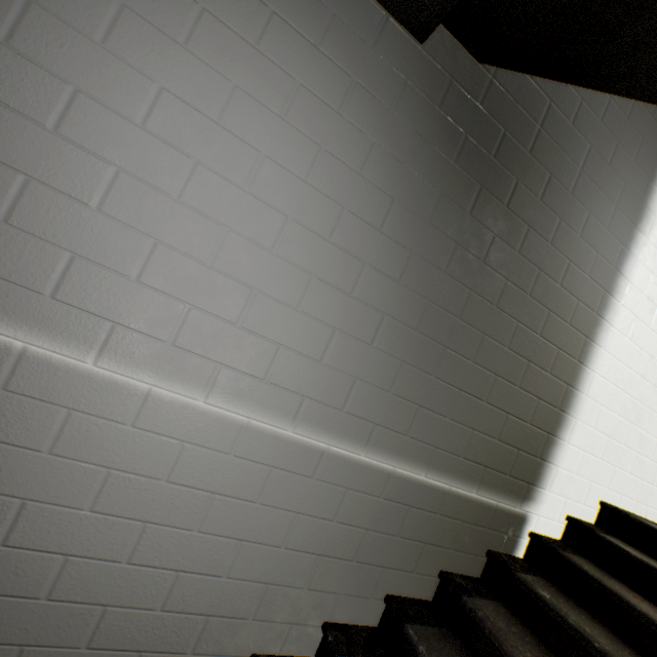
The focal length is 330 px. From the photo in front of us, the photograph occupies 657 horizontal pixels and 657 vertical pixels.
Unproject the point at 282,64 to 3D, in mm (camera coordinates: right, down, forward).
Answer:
(-181, -1047, 1301)

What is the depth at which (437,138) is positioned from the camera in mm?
1586

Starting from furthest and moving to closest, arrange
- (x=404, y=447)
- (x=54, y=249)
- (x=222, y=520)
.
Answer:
1. (x=404, y=447)
2. (x=222, y=520)
3. (x=54, y=249)

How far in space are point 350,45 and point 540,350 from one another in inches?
73.7

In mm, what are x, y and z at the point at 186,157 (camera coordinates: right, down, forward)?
(-523, -629, 1209)

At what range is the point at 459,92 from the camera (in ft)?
5.27

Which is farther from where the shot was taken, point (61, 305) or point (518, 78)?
point (518, 78)

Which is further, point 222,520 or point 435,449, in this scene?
point 435,449

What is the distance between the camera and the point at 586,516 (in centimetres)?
229

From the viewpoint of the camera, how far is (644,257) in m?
2.26

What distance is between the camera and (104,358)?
117cm

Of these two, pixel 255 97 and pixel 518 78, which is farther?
pixel 518 78

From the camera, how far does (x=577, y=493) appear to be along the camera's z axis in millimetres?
2229

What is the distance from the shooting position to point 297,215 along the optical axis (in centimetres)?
138

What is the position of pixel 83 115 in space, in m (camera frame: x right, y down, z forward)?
(-0.81, -0.71, 1.09)

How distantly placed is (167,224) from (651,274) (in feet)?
10.0

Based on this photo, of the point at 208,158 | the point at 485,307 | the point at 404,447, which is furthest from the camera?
the point at 485,307

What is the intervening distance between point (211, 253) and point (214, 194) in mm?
221

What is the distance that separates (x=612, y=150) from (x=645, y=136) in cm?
35

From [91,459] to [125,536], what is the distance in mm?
335

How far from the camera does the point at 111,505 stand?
1.22 m

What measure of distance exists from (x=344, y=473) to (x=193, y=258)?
3.84 feet

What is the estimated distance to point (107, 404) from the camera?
1189 millimetres
